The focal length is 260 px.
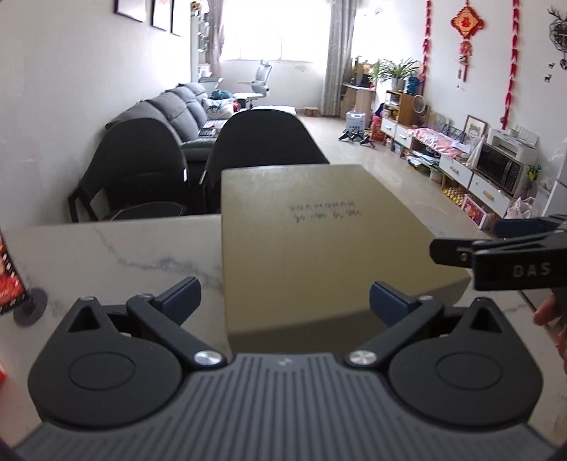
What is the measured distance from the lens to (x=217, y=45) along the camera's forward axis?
11.583 ft

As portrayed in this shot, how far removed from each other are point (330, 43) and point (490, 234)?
3.841 meters

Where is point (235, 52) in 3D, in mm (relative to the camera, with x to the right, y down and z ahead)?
(-871, -2779, 3748)

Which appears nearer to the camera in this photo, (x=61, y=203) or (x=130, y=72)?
(x=61, y=203)

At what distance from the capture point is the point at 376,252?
0.254 metres

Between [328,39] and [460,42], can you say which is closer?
[460,42]

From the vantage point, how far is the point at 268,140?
102.8 cm

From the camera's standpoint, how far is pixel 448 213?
1970 millimetres

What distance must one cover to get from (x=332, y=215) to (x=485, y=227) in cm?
218.2

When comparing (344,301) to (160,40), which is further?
(160,40)

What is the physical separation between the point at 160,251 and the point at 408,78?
3.367 metres

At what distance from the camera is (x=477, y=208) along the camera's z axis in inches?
71.77

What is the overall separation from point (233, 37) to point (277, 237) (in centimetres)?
458.0

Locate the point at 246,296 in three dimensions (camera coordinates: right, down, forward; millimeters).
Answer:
(-33, 62, 203)

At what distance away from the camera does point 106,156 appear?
89.0cm

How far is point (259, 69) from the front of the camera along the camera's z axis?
3.756 meters

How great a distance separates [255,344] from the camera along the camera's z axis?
0.184 metres
